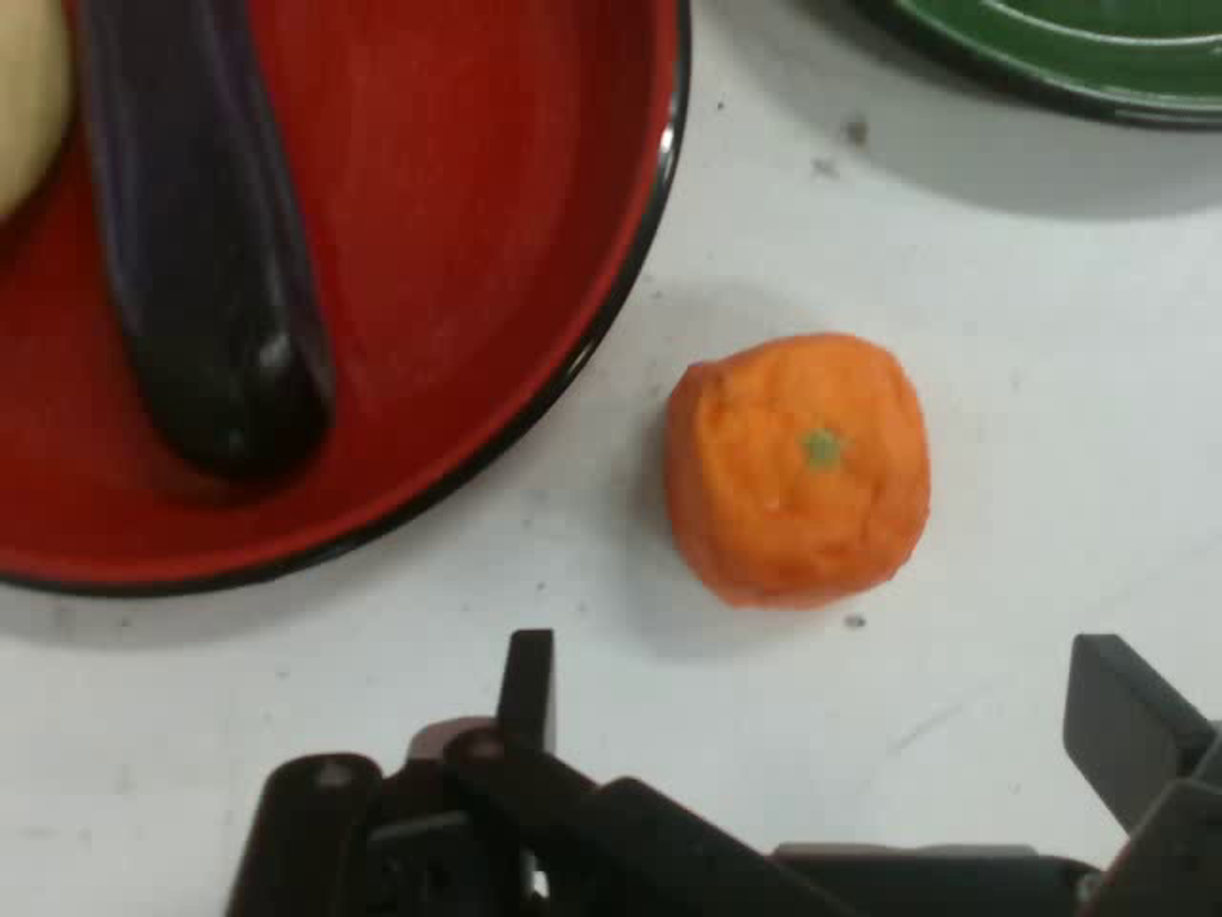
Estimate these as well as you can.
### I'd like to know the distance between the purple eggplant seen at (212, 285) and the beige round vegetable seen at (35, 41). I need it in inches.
~3.0 inches.

